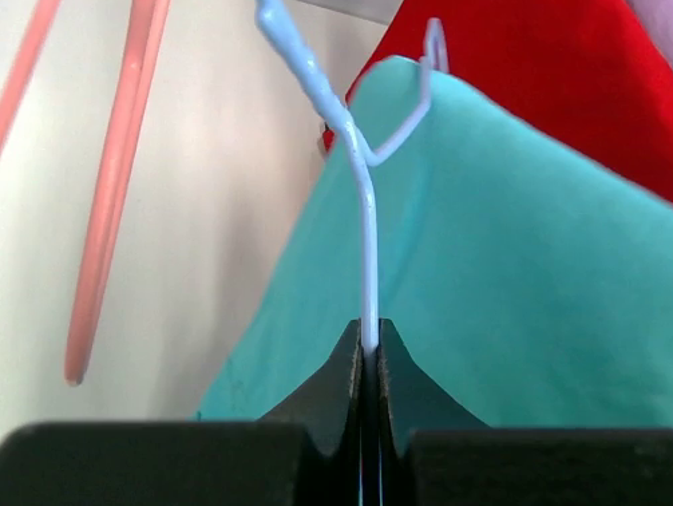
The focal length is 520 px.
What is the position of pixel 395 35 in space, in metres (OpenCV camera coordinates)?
(0.047, -0.173, 0.417)

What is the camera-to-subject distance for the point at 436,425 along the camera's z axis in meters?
0.076

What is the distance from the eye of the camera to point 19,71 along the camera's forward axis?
449mm

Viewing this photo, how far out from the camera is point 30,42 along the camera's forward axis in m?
0.462

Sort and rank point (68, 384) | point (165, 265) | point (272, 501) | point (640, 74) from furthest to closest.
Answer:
point (165, 265) → point (68, 384) → point (640, 74) → point (272, 501)

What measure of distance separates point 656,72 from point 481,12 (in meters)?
0.125

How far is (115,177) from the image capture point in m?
0.446

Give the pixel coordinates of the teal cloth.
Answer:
(546, 307)

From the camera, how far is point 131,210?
1.447ft

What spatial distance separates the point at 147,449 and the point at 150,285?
413mm

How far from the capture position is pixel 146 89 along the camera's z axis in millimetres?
487

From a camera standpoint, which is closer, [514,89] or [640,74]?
[640,74]

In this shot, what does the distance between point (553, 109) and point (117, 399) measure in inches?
14.15

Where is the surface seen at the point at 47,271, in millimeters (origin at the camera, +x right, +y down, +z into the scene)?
(-213, 14, 400)

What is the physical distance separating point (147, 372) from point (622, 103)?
0.368 m

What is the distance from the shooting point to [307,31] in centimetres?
58.9

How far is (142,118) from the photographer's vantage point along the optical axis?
47.5cm

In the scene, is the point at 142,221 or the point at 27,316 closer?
the point at 27,316
